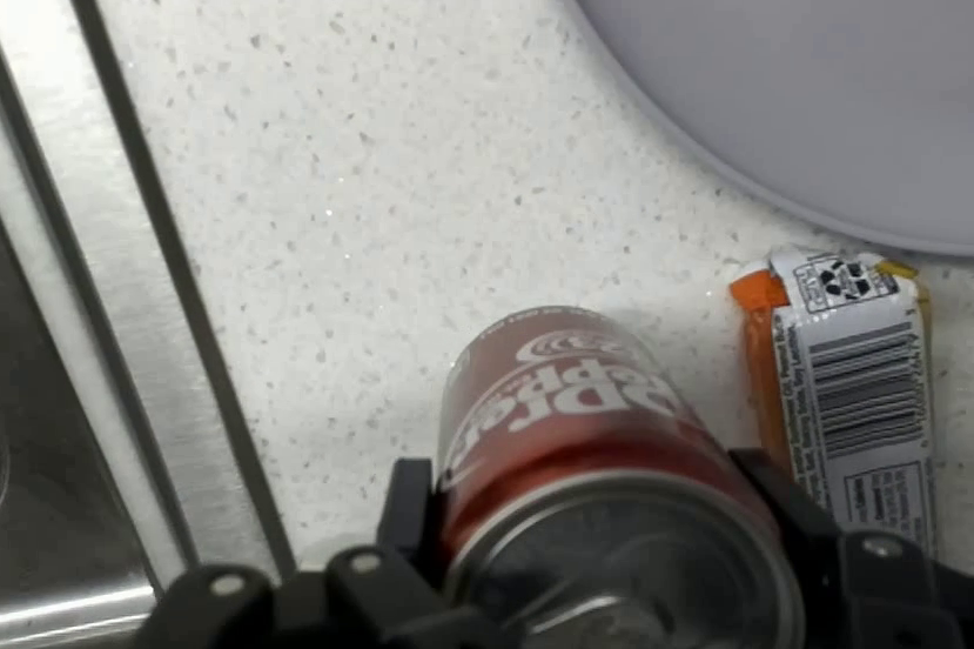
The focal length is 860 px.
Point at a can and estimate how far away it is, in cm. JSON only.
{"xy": [609, 534], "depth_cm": 13.2}
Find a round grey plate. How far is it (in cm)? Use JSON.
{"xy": [938, 120], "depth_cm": 21.4}
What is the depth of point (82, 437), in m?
0.410
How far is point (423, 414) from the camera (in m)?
0.256
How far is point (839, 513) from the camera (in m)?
0.230
